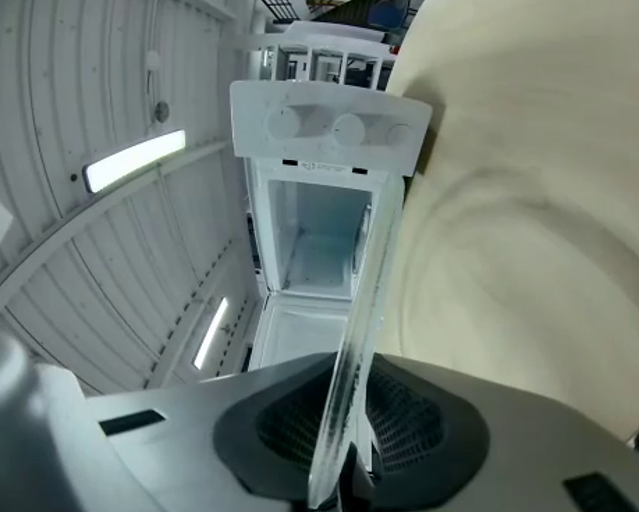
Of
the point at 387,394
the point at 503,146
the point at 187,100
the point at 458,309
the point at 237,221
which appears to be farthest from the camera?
the point at 237,221

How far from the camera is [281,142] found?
0.25 meters

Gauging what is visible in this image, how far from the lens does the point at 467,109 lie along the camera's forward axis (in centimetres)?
15.0

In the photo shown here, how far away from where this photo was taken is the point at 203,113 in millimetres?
2526

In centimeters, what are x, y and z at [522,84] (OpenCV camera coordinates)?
(13.5, -12.3, 7.8)

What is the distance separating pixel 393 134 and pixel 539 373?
265mm

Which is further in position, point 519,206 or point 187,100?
point 187,100

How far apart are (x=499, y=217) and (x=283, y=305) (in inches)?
18.10

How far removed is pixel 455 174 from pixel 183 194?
319.3cm

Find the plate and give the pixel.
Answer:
(358, 316)

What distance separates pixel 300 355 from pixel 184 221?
3.01 m

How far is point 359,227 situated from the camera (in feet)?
1.87

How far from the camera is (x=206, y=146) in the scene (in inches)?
104.60

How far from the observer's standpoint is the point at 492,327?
112 millimetres

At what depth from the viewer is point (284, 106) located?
0.706ft

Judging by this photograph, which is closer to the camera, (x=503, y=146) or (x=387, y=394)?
(x=387, y=394)

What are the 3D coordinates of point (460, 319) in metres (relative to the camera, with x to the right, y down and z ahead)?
(0.119, 0.056, 0.151)

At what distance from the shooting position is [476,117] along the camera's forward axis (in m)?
0.14
